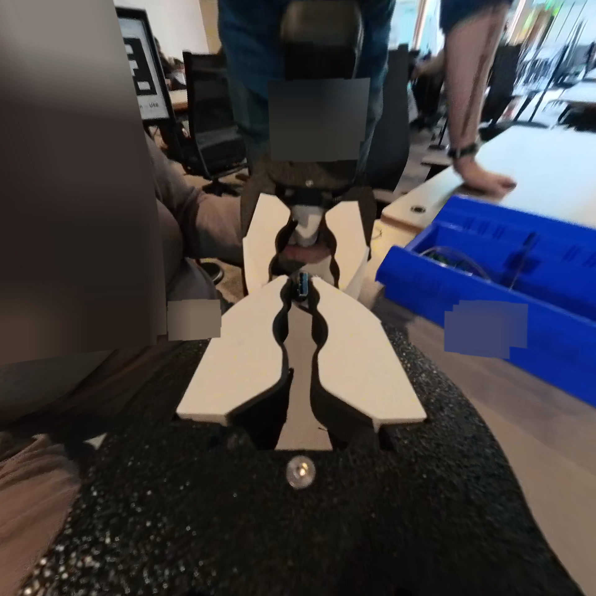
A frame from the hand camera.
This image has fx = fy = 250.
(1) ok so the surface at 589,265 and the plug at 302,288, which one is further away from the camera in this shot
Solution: The surface at 589,265 is farther.
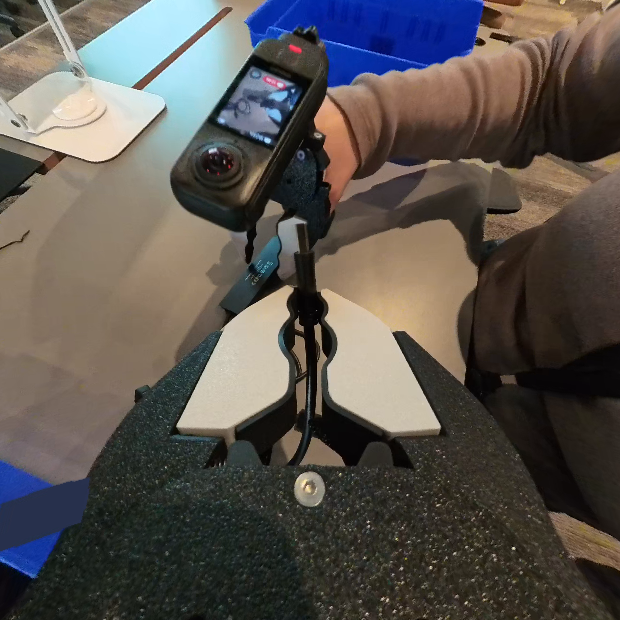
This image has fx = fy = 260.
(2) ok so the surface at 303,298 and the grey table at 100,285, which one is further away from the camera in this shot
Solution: The grey table at 100,285 is farther.
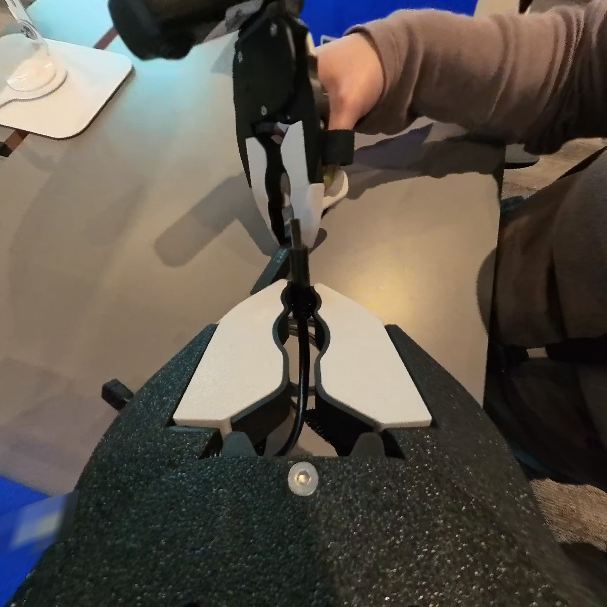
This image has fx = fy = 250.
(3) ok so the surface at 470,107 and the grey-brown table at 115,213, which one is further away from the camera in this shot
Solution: The grey-brown table at 115,213 is farther.
